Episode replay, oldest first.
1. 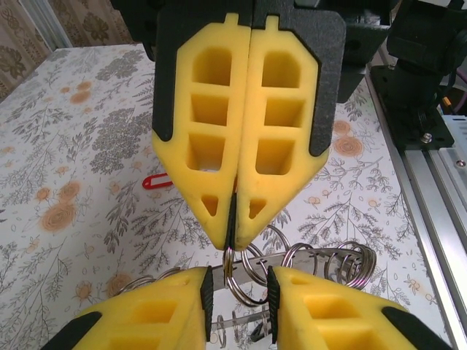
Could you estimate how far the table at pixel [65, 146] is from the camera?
45.8 centimetres

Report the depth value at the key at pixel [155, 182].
38.7 centimetres

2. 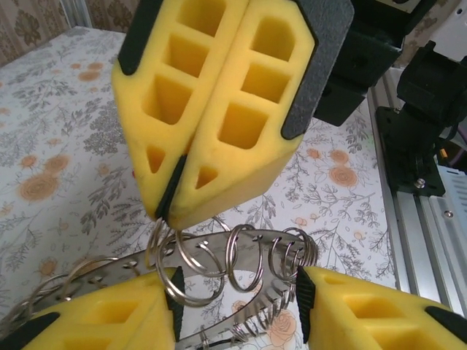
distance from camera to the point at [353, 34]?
9.9 centimetres

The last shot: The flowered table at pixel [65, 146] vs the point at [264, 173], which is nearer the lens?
the point at [264, 173]

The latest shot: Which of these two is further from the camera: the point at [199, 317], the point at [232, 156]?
the point at [199, 317]

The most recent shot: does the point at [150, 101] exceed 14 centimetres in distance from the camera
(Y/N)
N

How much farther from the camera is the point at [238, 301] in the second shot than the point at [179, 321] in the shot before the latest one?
21.3 centimetres

